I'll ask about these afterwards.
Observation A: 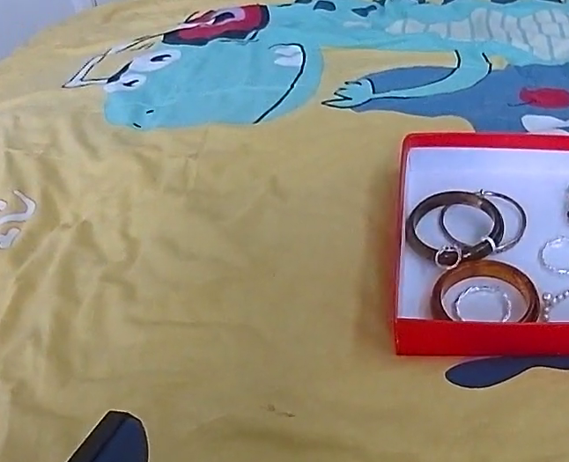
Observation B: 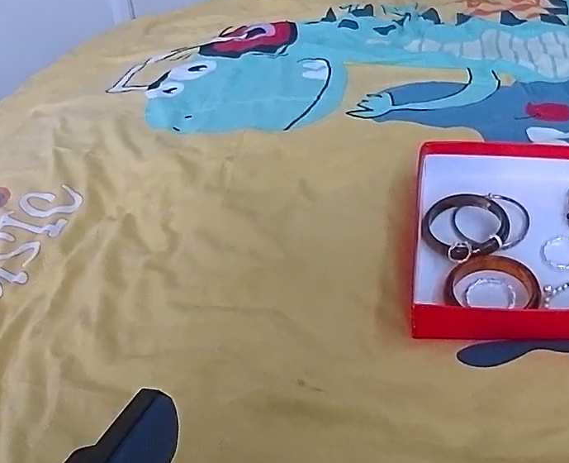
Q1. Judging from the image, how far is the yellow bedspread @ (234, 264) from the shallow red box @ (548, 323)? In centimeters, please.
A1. 26.9 cm

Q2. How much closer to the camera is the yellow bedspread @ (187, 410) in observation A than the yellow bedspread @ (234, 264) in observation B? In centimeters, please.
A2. 12.2 cm

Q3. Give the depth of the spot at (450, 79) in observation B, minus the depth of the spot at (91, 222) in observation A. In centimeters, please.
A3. 13.5 cm

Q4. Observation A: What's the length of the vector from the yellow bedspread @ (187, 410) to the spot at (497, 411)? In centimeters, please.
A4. 19.4 cm

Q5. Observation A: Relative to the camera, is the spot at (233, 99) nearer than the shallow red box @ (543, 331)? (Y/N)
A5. N

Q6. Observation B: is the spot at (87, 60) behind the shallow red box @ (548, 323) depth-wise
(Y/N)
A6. Y

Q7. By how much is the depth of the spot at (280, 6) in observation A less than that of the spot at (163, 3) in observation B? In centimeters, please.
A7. 131.9 cm

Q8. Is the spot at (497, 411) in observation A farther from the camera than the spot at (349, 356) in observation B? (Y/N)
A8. N

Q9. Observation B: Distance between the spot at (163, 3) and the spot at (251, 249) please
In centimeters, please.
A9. 218.3 cm

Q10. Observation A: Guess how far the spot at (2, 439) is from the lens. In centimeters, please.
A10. 33.1 cm

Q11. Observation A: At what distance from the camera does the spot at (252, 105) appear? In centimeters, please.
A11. 64.7 cm

